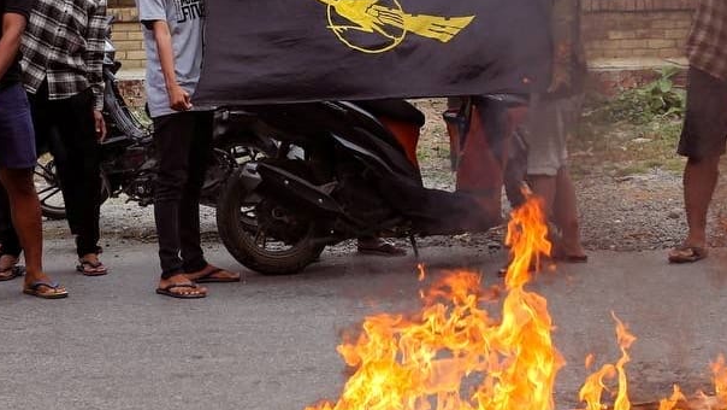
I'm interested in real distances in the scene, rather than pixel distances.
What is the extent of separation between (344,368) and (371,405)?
128 cm

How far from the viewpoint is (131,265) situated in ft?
25.8

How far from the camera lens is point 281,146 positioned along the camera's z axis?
744 cm

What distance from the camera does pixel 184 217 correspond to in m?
7.22

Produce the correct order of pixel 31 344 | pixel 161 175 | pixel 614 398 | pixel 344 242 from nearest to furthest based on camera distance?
1. pixel 614 398
2. pixel 31 344
3. pixel 161 175
4. pixel 344 242

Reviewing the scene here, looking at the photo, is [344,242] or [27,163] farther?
[344,242]

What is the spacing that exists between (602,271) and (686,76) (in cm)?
119

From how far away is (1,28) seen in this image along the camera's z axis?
22.2ft

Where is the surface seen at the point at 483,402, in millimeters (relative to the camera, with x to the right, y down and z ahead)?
(333, 550, 4098)

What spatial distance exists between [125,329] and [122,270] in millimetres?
1488

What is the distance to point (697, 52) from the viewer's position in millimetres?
5684

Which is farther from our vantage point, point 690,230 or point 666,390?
point 690,230

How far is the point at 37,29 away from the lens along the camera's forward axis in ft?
23.8

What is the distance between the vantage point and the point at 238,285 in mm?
7216

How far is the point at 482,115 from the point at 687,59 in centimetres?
192

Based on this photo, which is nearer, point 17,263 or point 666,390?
point 666,390

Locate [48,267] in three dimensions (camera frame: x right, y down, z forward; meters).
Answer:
(-1.74, 0.35, 7.86)

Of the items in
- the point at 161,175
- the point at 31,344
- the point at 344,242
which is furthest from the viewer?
the point at 344,242

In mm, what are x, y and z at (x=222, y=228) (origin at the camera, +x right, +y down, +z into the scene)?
(-723, 120, 7318)

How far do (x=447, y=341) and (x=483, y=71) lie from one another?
318 centimetres

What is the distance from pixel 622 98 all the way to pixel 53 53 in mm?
2945

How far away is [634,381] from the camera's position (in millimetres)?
5079

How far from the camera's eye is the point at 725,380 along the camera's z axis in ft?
14.7
